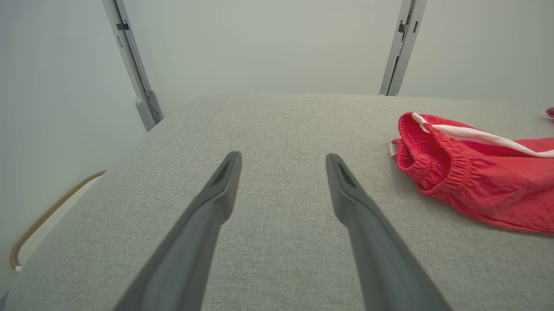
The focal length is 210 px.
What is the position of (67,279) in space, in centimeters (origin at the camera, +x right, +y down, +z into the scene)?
(-19.6, 12.3, 18.4)

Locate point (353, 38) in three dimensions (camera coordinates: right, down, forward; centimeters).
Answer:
(27.3, -39.4, 74.3)

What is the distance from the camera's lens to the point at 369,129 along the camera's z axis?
34.5cm

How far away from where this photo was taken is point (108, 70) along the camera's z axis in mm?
660

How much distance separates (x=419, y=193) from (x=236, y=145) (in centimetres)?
24.8

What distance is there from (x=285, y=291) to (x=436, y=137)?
0.22 meters

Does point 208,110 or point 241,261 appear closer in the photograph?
point 241,261

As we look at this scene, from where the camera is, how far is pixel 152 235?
0.21 m

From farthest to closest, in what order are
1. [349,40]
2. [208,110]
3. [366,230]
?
[349,40], [208,110], [366,230]

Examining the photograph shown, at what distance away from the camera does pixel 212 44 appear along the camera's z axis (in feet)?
2.63

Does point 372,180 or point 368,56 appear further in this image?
point 368,56

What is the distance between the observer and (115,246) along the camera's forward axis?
20.6 cm

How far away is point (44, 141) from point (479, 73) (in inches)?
53.64

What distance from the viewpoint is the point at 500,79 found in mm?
749

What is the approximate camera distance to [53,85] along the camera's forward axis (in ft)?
1.60

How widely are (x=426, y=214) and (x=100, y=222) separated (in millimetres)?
358

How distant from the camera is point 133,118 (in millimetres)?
787

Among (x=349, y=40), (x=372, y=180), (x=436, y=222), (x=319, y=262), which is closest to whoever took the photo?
(x=319, y=262)

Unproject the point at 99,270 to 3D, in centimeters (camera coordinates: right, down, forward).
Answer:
(-16.7, 11.5, 19.0)

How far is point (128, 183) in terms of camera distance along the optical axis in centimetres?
27.5

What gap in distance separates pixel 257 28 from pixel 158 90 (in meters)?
0.52

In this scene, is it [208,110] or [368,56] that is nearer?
[208,110]

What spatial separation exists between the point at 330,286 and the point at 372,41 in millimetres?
813
